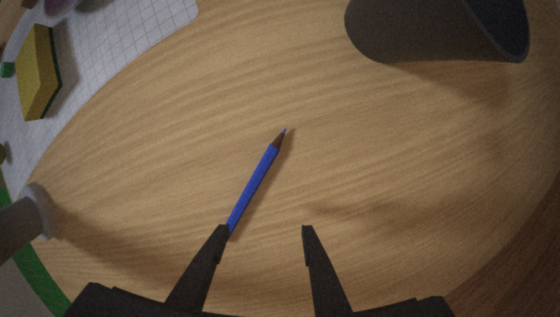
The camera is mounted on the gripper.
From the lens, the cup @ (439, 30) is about 54 mm away.
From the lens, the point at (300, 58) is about 139 mm away.
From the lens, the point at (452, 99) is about 150 mm away.
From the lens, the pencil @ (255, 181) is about 150 mm away.
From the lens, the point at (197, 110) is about 144 mm away.
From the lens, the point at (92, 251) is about 172 mm away.
